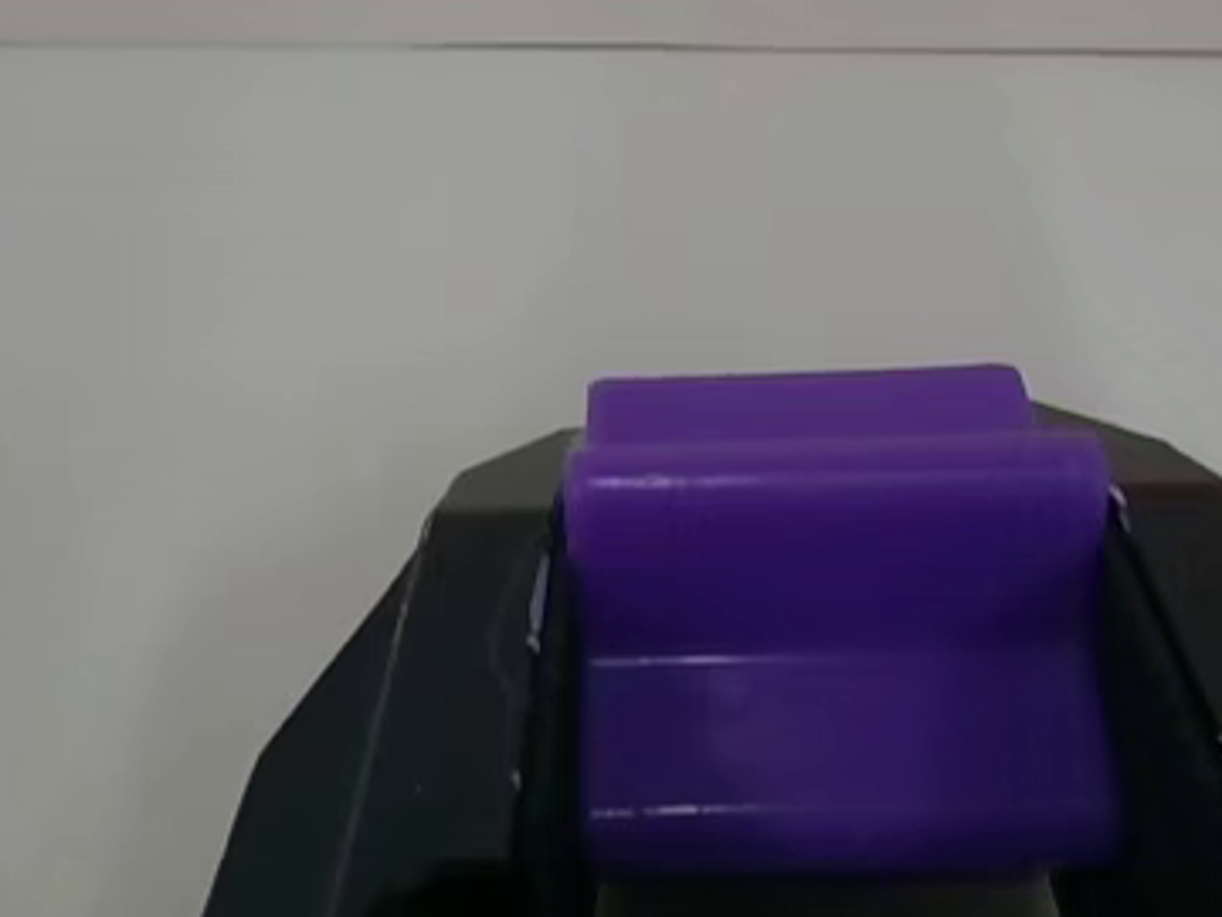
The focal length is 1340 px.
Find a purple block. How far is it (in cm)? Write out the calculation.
Location: (826, 616)
Opposite edges: (838, 376), (844, 872)
Span in the image = sqrt((844 - 838)^2 + (872 - 376)^2) = 496 px
True span ≈ 3.0 cm
Distance from the camera = focal length * true span / span in the image = 1340 * 3.0 / 496 = 8.1 cm
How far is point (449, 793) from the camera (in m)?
0.06
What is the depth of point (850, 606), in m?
0.08
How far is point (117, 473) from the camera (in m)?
0.12
